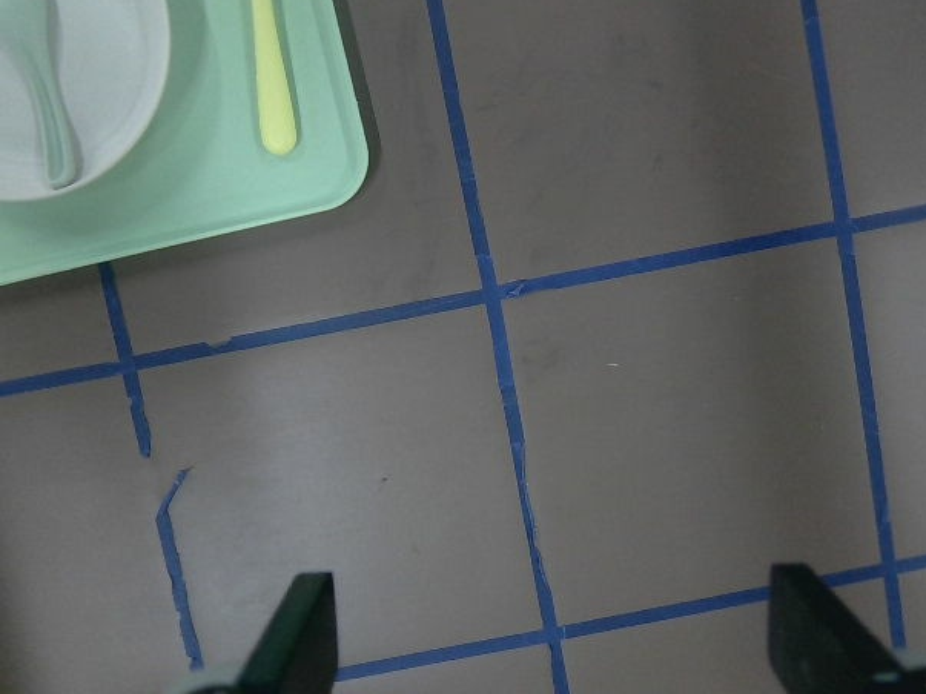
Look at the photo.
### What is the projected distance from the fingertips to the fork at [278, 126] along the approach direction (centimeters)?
31.1 cm.

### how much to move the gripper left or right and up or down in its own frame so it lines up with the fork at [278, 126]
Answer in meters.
You'd move 0.153 m to the left and 0.155 m up.

